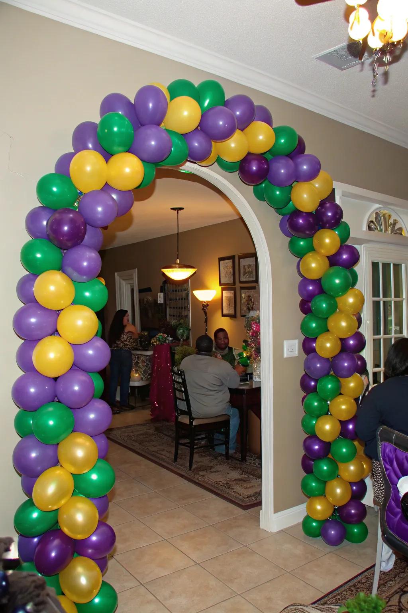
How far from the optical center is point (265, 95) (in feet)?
10.8

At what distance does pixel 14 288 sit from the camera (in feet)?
7.46

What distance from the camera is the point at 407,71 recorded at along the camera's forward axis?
3.10 m

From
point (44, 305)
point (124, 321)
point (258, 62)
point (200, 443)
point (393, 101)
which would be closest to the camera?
point (44, 305)

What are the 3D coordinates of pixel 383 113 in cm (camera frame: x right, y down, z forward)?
(145, -155, 382)

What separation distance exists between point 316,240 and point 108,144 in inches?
59.2

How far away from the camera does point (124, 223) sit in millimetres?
6738

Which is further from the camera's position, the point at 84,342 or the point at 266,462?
the point at 266,462

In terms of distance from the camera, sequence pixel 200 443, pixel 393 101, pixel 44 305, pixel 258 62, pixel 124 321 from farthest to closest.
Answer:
pixel 124 321, pixel 200 443, pixel 393 101, pixel 258 62, pixel 44 305

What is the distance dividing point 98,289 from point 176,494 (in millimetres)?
2521

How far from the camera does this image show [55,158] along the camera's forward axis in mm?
2398

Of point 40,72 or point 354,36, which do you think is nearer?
point 354,36

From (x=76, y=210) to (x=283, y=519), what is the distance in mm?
2506

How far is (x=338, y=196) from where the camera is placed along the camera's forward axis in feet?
12.1

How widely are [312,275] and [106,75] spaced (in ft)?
5.54

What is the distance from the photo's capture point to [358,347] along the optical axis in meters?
3.08

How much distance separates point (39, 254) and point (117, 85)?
1170 millimetres

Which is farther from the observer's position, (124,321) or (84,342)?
(124,321)

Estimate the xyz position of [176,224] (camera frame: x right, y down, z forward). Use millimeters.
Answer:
(-434, -1303, 7543)

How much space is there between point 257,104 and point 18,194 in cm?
180

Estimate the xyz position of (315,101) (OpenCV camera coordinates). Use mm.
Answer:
(829, -1521, 3518)

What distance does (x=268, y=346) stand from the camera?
10.8 feet

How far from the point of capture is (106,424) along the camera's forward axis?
2123mm
